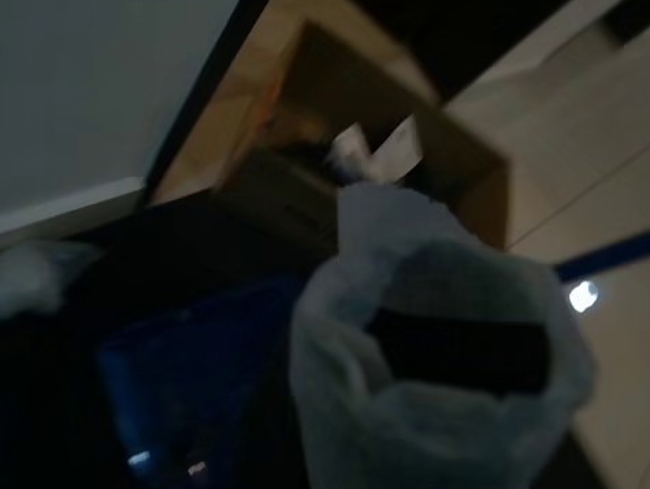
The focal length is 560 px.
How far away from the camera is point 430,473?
7.7 centimetres

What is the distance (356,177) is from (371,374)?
778mm

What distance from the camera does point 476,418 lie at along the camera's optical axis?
0.08 metres

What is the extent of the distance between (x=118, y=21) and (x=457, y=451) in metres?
0.38

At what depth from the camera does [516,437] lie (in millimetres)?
77

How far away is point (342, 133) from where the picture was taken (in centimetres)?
87.6

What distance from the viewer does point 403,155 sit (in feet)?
2.89

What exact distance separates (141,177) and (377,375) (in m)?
0.60

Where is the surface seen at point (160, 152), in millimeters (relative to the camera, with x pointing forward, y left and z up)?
(599, 177, 99)

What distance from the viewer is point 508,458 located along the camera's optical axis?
0.250ft

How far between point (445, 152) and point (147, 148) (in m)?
0.53

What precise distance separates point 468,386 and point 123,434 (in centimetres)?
57.7

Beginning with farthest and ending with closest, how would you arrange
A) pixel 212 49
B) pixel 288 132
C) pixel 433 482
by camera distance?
pixel 288 132 > pixel 212 49 > pixel 433 482

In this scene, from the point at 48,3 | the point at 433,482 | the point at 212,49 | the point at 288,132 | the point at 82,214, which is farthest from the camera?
the point at 288,132

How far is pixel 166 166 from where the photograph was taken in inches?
25.23

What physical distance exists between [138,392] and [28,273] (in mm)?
174

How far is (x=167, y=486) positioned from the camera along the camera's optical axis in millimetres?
593

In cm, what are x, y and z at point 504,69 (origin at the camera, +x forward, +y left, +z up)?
(114.7, -36.9, 36.2)

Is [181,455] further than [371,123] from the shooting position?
No

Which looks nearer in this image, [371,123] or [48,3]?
[48,3]

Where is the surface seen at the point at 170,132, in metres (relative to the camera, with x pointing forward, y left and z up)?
(0.565, 0.157, 0.114)

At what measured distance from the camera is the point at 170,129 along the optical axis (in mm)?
558

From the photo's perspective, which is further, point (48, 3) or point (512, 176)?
point (512, 176)
